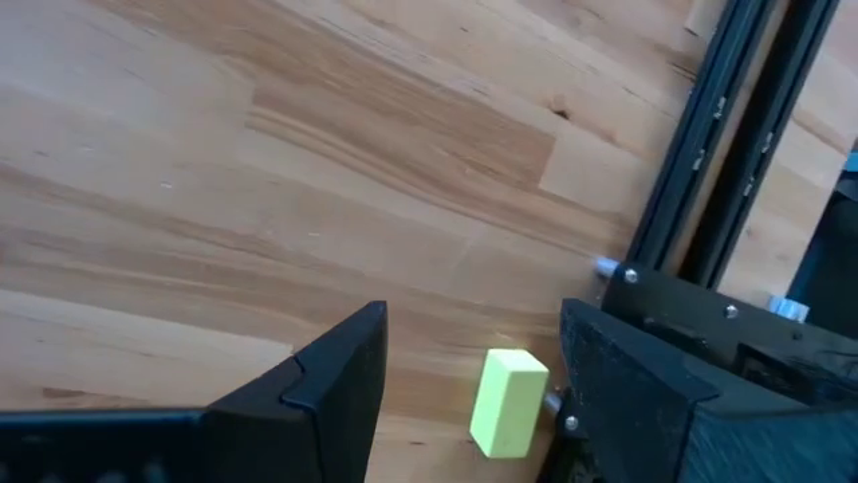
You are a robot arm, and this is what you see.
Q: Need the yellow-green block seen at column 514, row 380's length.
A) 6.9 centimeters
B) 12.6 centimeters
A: A
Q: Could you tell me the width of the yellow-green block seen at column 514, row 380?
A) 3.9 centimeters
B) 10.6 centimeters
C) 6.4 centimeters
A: A
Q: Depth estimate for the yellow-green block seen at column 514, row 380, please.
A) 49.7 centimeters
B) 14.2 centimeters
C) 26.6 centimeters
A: C
